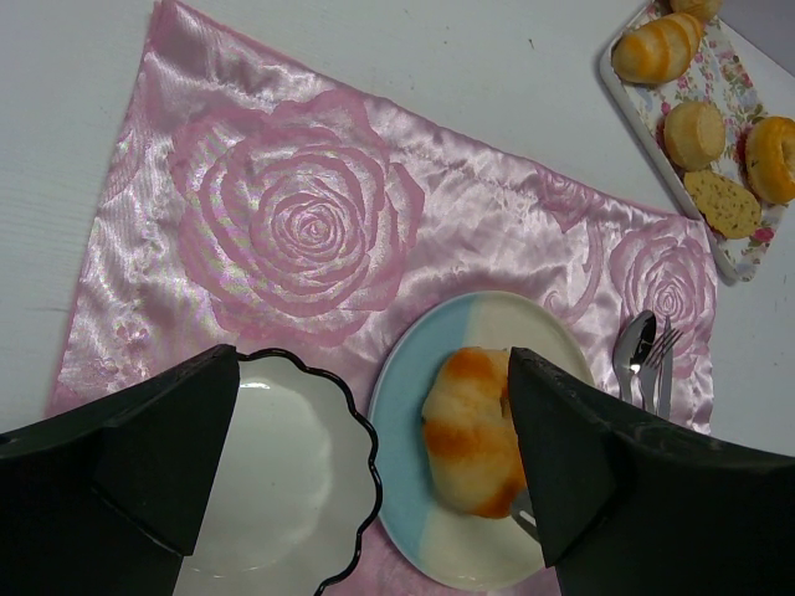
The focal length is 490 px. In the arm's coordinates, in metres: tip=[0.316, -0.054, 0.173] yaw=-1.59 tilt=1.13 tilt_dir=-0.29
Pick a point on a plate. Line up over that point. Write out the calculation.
Plate: pixel (462, 551)
Where the gripper would land: (263, 369)
Offset right in the image ≈ 0.149 m
Offset up in the image ≈ -0.121 m
Image right, in the arm's axes = (cos(yaw), sin(yaw)) = (cos(-1.59), sin(-1.59)) = (-0.019, -1.000)
Image up, in the arm's axes = (-sin(yaw), cos(yaw)) = (1.000, -0.019)
Move = offset right × image right + offset up × image up = 0.149 × (-0.019, -1.000) + (-0.121) × (1.000, -0.019) = (-0.124, -0.147) m
Goal = tip + move = (0.316, -0.054) + (-0.124, -0.147) = (0.192, -0.201) m
Length of the move = √((-0.124)² + (-0.147)²) = 0.192 m
Lined up before the move (within 0.02 m)? 0.192 ≥ 0.02, so no
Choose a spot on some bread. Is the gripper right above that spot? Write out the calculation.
Bread: pixel (467, 422)
Where the gripper would land: (263, 369)
Offset right in the image ≈ 0.124 m
Offset up in the image ≈ -0.031 m
Image right, in the arm's axes = (cos(yaw), sin(yaw)) = (cos(-1.59), sin(-1.59)) = (-0.019, -1.000)
Image up, in the arm's axes = (-sin(yaw), cos(yaw)) = (1.000, -0.019)
Move = offset right × image right + offset up × image up = 0.124 × (-0.019, -1.000) + (-0.031) × (1.000, -0.019) = (-0.033, -0.123) m
Goal = tip + move = (0.316, -0.054) + (-0.033, -0.123) = (0.283, -0.177) m
Length of the move = √((-0.033)² + (-0.123)²) = 0.127 m
Lined up (within 0.02 m)? 0.127 ≥ 0.02, so no
